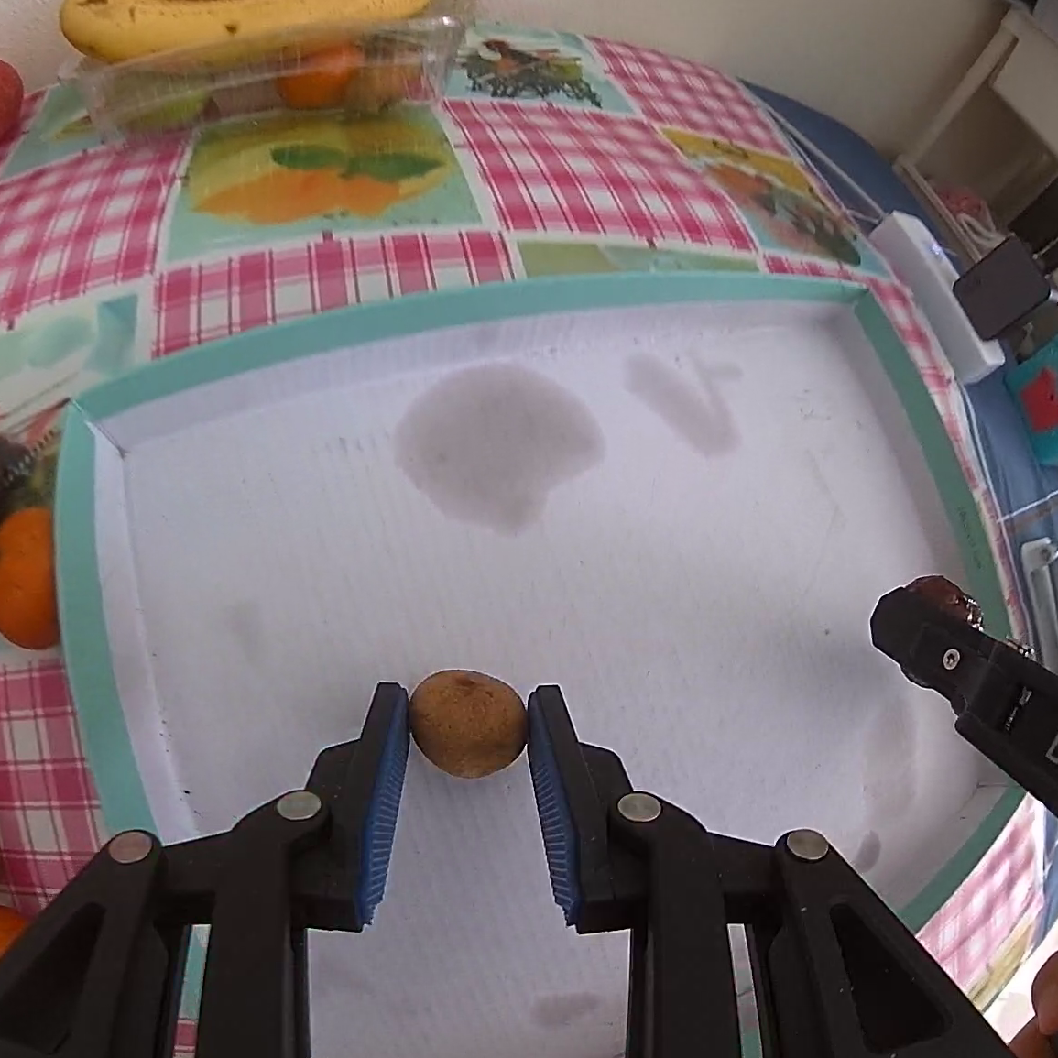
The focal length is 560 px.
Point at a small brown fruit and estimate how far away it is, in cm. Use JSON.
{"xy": [466, 724], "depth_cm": 11.2}
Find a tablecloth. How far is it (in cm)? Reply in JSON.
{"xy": [305, 217], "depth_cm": 16.8}
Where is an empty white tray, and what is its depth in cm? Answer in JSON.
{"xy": [635, 548], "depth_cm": 15.4}
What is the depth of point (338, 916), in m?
0.062
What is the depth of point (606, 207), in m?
0.190
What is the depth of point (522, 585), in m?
0.146
